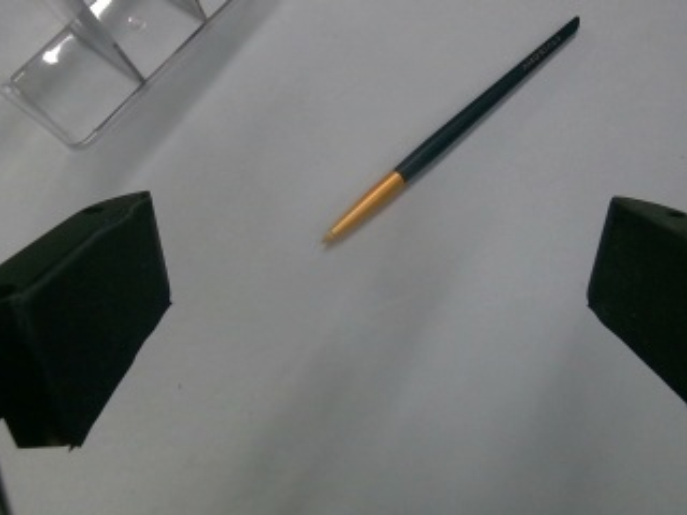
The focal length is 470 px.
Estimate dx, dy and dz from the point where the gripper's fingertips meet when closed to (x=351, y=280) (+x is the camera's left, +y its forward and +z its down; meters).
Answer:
(0.004, 0.070, 0.013)

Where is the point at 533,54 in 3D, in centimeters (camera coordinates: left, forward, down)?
(-8.0, 19.3, -8.5)

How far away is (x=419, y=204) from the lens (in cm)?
18.4

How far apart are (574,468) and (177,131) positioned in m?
0.202

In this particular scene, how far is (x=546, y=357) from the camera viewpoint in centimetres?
16.3

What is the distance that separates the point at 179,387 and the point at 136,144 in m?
0.107

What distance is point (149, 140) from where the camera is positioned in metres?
0.205

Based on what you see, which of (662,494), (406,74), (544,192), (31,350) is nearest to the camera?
(31,350)

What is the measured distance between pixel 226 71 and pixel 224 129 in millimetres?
30

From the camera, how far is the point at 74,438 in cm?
6.7

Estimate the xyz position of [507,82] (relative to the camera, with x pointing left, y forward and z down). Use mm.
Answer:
(-68, 192, -73)

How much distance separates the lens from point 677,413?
0.506ft

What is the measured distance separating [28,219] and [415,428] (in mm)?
179

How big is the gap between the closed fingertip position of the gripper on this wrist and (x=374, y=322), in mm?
71

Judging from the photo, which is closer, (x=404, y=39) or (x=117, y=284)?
(x=117, y=284)

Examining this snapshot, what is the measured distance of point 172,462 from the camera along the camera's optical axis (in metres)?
0.165

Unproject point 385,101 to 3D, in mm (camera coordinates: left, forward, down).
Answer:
(-18, 199, -67)

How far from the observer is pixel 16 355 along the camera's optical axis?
0.061 m

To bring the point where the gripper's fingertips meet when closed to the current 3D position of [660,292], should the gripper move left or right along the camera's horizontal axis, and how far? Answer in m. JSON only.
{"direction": "right", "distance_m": 0.047}

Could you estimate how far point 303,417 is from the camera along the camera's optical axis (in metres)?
0.165

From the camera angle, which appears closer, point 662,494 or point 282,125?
point 662,494

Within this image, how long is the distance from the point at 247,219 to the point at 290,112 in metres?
0.052

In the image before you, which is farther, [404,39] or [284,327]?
[404,39]

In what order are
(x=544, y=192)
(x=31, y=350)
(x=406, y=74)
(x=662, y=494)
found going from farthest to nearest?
(x=406, y=74), (x=544, y=192), (x=662, y=494), (x=31, y=350)

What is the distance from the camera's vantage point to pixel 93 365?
0.235 feet

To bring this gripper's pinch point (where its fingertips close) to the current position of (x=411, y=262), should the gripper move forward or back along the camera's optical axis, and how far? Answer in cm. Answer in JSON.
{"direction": "forward", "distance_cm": 7.0}

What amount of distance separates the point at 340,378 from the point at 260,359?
0.030 m
